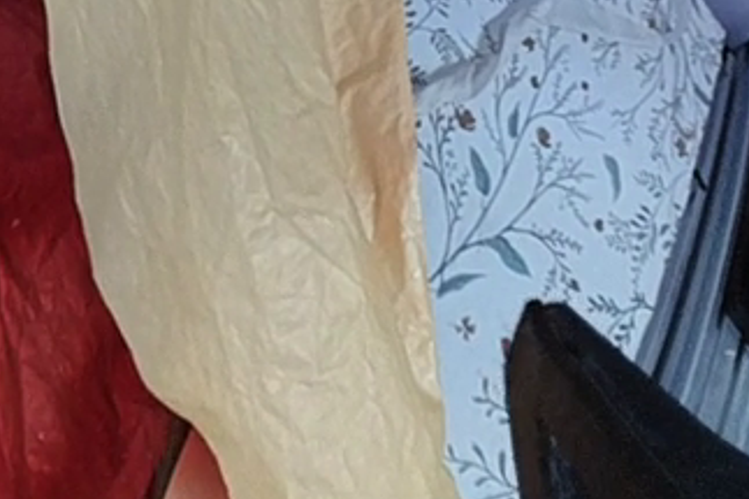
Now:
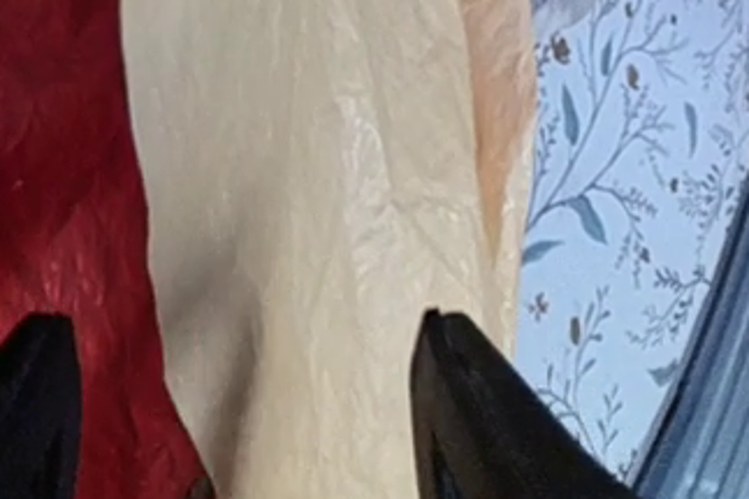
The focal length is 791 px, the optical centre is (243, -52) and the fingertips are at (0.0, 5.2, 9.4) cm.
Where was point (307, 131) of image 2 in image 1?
[198, 156]
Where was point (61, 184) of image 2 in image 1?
[47, 224]
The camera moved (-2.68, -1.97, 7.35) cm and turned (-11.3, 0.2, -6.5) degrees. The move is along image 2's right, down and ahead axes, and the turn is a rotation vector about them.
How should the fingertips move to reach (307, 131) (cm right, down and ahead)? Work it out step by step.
In image 1: (198, 156)
Lens distortion: small
Corrected for the turn = (198, 156) rotated by (11.3, -0.2, 6.5) degrees = (183, -11)
Shift in y = -11 - 131 = -142 px
Pixels from centre = -11 - (-52) = 41 px
Depth = (focal length × move down - pixels from centre × move ahead) / shift = (791 × (-1.97) - 41 × 7.35) / (-142) = (-1558.27 - 301.35) / (-142) = -1859.62 / (-142) = 13.1 cm
Right of the camera = (x - centre x) × depth / focal length = (307 - 243) × 13.1 / 791 = 1.1 cm
Down from the camera = (y - centre y) × depth / focal length = (131 - (-52)) × 13.1 / 791 = 3.0 cm
From the fingertips = (right, down, depth) - fingertips = (1.1, 3.0, 13.1) - (0.0, 5.2, 9.4) = (1.1, -2.2, 3.7) cm
Between the fingers? no
